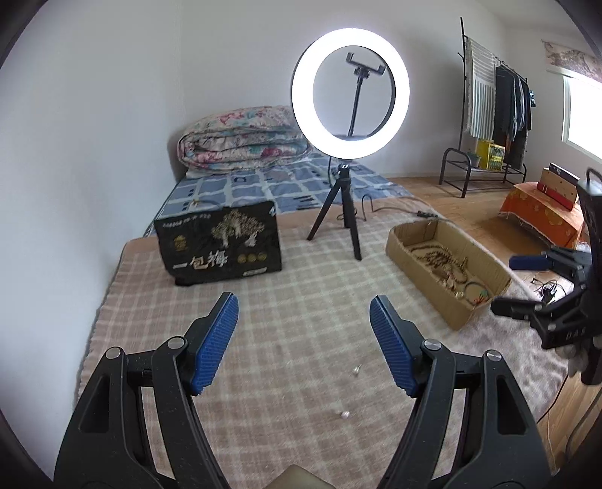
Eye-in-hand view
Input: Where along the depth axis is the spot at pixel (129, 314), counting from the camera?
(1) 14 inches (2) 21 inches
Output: (1) 14 inches
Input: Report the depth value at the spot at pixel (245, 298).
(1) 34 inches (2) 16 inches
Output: (2) 16 inches
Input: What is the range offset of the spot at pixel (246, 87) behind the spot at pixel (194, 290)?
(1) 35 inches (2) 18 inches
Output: (1) 35 inches
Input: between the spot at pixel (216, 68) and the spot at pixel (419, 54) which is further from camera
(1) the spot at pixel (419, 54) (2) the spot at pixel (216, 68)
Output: (1) the spot at pixel (419, 54)
